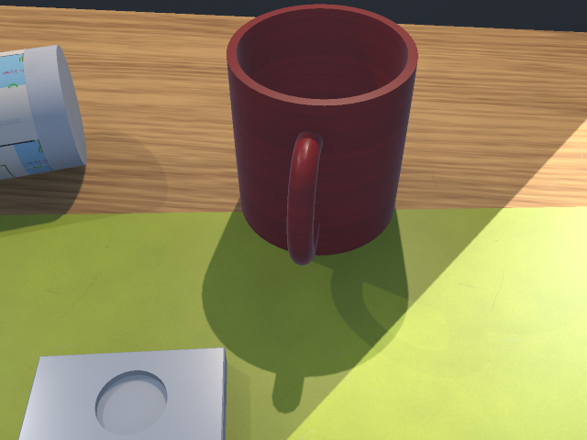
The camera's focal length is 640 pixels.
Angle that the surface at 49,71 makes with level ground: 22 deg
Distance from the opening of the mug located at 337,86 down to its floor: 0.079m
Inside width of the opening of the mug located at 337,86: 0.070m
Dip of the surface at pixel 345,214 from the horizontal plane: 89 deg
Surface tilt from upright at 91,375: 90 deg
